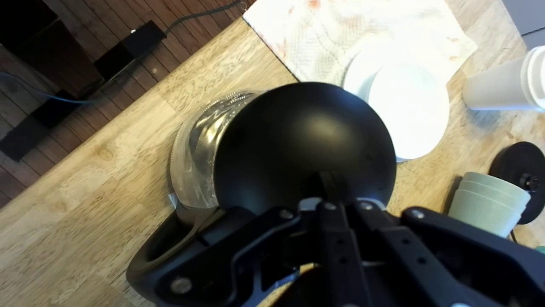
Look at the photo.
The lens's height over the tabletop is 0.378 m.
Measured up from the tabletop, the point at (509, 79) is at 0.083 m.
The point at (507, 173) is 0.016 m above the tabletop.
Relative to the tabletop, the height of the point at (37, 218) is 0.000 m.
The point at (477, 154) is 0.000 m above the tabletop.
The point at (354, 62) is 0.016 m above the tabletop.
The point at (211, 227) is 0.193 m above the tabletop.
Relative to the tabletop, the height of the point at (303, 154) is 0.217 m.
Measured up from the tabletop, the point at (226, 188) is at 0.196 m.
